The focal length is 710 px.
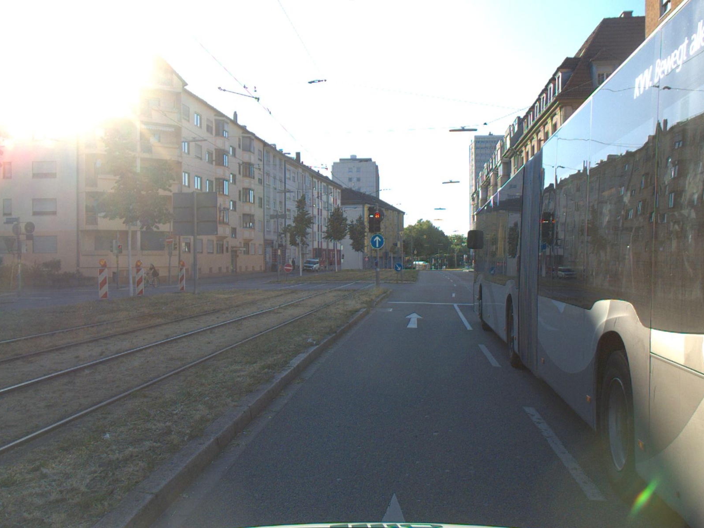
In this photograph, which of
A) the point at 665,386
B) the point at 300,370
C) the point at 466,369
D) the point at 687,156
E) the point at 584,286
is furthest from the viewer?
the point at 466,369

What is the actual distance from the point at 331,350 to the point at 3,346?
5.93m

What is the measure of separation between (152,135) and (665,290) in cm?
5944

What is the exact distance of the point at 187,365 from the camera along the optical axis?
10064 millimetres

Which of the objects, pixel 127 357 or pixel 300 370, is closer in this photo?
pixel 300 370

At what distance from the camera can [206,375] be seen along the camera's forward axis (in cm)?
881

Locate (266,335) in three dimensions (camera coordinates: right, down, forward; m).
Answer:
(-1.68, 1.33, 13.92)

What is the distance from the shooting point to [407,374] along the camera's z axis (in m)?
9.57

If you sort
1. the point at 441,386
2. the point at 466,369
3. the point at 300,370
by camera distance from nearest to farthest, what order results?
1. the point at 441,386
2. the point at 300,370
3. the point at 466,369

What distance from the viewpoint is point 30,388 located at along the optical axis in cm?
836

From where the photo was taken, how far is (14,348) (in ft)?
41.1

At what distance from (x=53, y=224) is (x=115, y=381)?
50780 mm

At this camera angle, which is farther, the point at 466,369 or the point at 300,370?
the point at 466,369

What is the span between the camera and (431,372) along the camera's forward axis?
31.9 ft

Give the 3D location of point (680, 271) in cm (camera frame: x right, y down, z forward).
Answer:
(171, 4, 372)

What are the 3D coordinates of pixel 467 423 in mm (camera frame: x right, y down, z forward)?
(1104, 1450, 6809)

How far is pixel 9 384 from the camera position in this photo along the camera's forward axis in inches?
340

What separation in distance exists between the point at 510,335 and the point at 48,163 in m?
51.7

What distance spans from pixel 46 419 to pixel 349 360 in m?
4.99

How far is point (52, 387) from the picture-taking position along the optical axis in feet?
27.4

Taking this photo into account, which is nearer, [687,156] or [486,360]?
[687,156]

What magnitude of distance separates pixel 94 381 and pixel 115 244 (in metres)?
41.6

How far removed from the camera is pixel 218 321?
1772 centimetres
